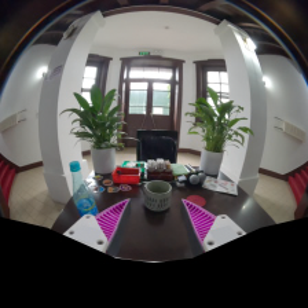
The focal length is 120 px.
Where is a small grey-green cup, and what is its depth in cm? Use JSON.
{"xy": [158, 195], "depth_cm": 38.2}
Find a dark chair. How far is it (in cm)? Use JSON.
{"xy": [157, 146], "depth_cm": 113.4}
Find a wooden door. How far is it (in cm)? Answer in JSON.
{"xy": [149, 96], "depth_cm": 340.9}
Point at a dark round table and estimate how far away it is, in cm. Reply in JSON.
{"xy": [151, 234], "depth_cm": 31.7}
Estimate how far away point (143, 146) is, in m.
1.155
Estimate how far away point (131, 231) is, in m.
0.323
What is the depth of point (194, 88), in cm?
300.6
